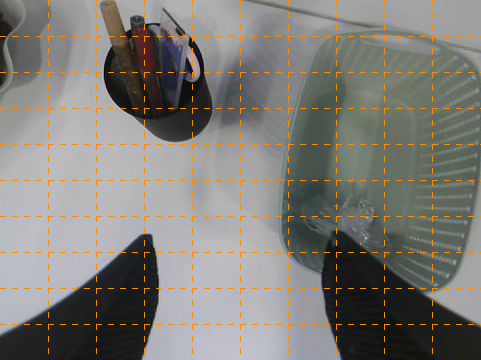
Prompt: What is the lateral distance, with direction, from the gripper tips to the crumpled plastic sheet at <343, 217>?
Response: right by 4.0 in

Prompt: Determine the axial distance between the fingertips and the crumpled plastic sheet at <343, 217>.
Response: 7.8 in

